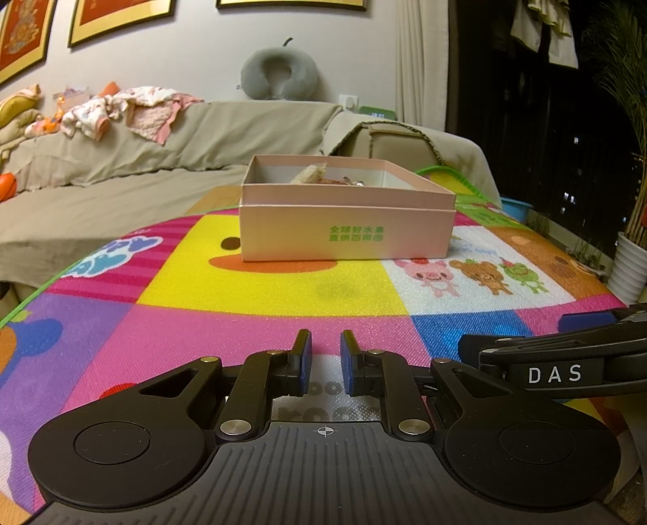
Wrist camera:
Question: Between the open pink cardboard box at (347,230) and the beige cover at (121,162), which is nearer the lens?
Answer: open pink cardboard box

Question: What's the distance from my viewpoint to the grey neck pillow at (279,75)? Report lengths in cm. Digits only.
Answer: 112.0

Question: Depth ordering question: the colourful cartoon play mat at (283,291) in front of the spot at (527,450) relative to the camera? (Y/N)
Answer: N.

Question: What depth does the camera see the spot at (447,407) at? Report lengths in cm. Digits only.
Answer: 7.1

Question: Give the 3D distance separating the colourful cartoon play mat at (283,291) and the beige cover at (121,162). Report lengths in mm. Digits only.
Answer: 1237

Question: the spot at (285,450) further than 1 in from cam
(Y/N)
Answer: Y.

